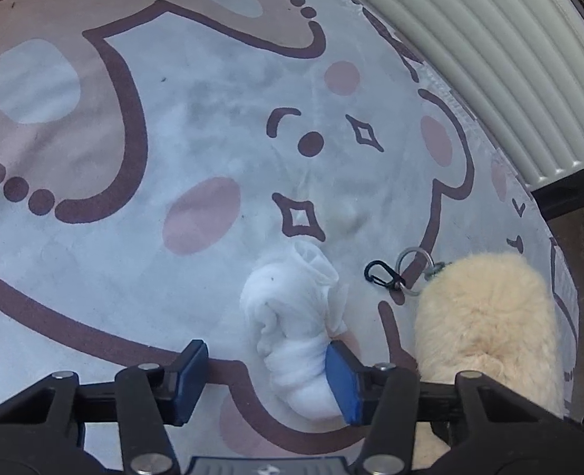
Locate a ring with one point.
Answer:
[395,273]

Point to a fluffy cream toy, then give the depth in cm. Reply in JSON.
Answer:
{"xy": [489, 322], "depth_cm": 15.7}

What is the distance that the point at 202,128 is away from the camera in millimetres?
204

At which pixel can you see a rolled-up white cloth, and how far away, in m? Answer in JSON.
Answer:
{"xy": [295, 322], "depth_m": 0.147}

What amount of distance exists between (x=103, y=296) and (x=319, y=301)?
0.295ft

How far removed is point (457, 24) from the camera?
32.1cm

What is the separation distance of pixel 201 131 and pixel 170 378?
142mm

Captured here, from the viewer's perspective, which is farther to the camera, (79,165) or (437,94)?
(437,94)

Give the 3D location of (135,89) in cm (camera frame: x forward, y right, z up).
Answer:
(19.1, -8.3, 8.2)

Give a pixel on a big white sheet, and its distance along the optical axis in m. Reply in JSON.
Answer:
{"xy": [109, 295], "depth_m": 0.153}

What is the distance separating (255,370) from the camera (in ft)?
0.578

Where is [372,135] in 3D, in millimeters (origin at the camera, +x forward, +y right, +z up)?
(284, 61, 76)

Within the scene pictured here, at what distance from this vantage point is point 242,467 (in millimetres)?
58

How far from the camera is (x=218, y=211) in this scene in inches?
7.60

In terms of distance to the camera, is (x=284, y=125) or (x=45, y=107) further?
(x=284, y=125)

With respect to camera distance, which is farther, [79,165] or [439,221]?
[439,221]

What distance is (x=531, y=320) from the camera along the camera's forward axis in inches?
5.98

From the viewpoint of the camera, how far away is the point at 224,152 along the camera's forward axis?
0.207 meters

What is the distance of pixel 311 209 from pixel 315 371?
102 mm

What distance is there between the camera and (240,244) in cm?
19.4

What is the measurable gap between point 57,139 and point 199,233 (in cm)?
8.5
